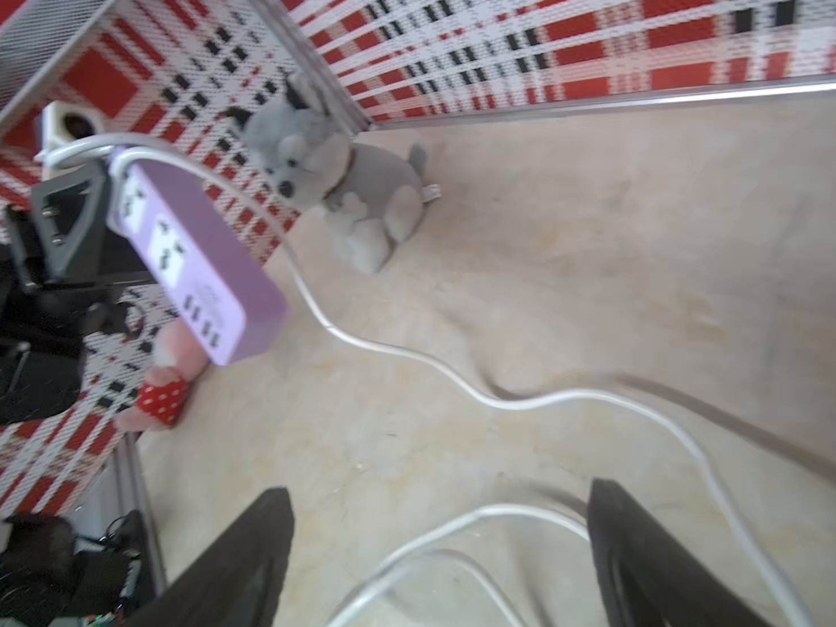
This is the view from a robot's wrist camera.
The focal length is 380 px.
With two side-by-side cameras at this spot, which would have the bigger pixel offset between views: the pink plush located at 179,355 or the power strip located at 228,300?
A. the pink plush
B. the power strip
B
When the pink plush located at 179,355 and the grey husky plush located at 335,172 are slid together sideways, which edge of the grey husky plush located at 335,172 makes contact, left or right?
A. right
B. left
B
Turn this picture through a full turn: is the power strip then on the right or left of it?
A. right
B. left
B
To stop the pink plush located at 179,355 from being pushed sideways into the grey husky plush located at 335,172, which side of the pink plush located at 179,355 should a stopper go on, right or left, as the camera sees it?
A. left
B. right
B
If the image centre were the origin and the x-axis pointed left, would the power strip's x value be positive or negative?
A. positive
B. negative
A
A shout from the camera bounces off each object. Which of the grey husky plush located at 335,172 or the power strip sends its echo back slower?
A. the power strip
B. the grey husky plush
B
